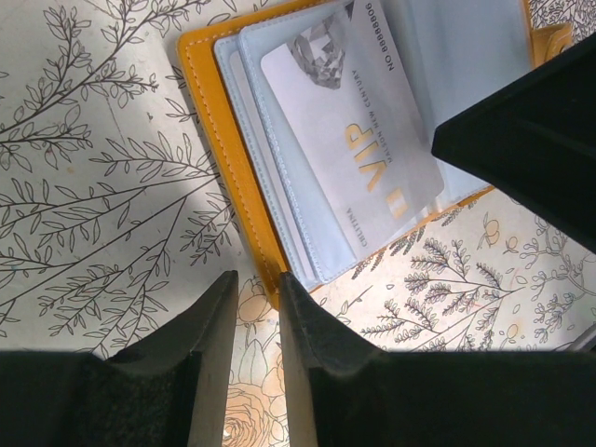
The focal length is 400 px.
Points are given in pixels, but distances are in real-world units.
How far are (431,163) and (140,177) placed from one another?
117mm

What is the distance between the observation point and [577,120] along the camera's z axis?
0.392 ft

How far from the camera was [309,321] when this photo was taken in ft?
0.312

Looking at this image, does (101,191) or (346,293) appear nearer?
(101,191)

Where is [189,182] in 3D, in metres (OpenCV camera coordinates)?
(-0.038, -0.014, 0.136)

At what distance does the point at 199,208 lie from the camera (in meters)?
0.139

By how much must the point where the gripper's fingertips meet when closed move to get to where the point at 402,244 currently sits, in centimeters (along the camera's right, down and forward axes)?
(6.3, -1.1, 4.0)

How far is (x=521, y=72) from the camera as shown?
0.602 feet

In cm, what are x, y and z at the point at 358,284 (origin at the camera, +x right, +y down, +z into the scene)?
(2.6, 2.7, 18.0)

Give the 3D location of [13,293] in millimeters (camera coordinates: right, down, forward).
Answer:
(-88, 22, 115)

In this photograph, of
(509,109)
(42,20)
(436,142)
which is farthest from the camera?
(436,142)

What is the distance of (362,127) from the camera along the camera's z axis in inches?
5.97

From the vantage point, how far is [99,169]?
12.1cm

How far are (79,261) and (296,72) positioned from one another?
0.094 meters

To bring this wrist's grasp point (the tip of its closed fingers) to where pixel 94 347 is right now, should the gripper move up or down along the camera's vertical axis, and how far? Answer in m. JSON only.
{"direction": "down", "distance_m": 0.022}

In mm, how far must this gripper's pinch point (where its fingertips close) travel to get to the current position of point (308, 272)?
19

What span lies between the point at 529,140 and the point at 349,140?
57mm

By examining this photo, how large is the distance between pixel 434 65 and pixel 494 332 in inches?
6.08

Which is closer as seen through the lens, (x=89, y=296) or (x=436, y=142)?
(x=89, y=296)

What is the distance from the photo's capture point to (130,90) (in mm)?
121

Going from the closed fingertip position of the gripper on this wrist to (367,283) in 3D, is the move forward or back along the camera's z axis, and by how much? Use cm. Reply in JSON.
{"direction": "forward", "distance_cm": 3.4}

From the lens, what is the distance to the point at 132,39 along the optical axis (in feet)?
0.390

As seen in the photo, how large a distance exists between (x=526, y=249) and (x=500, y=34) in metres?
0.118

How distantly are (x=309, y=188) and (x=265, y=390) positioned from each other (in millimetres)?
87

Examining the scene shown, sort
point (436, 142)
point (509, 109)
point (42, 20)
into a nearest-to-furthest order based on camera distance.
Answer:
1. point (42, 20)
2. point (509, 109)
3. point (436, 142)

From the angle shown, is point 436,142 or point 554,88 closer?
point 554,88

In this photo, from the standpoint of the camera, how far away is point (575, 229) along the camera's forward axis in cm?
12.1
